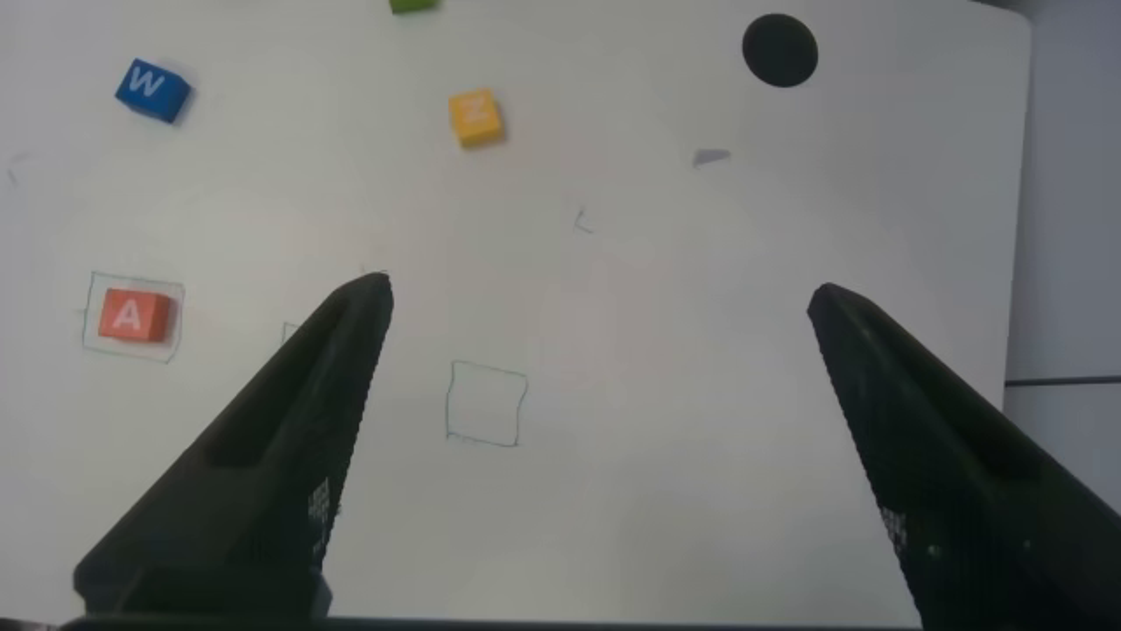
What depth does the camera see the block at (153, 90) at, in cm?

The depth is 35.7 cm.

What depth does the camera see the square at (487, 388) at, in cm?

The depth is 37.1 cm.

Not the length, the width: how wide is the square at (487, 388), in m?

Around 0.046 m, I'd say.

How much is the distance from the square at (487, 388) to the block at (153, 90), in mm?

About 285 mm.

